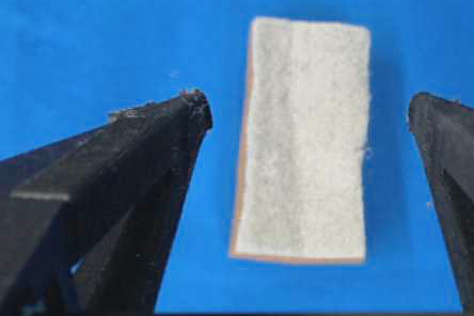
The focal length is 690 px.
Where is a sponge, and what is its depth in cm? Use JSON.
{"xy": [306, 103], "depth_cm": 31.6}
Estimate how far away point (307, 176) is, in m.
0.304
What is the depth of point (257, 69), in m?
0.319
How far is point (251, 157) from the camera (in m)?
0.305
